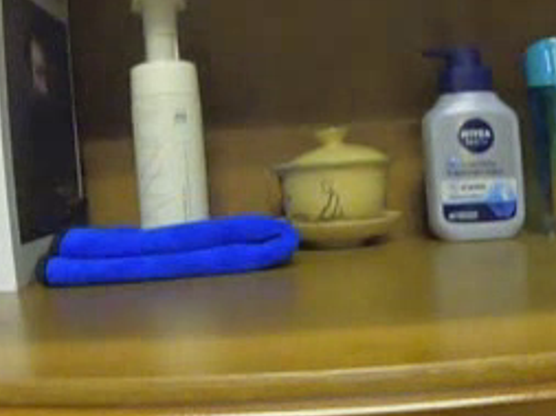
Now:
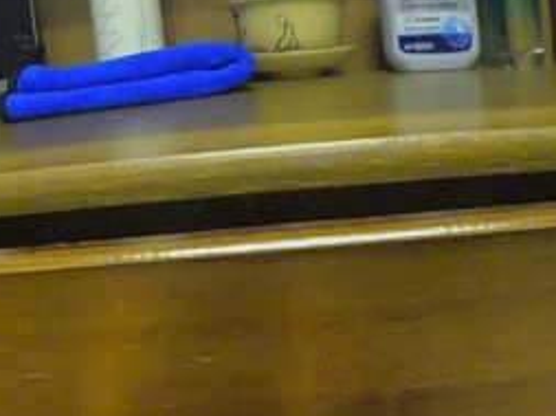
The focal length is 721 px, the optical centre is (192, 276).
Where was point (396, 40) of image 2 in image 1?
[441, 208]
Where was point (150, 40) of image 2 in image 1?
[194, 205]
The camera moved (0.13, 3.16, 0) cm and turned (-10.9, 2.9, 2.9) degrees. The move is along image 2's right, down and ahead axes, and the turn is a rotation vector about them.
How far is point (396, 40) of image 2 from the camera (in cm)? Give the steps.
In image 1: (441, 208)
Lens distortion: too large to triangulate
Estimated depth ≈ 41.2 cm
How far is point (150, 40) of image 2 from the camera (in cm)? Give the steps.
In image 1: (194, 205)
Lens distortion: too large to triangulate
Estimated depth ≈ 40.5 cm
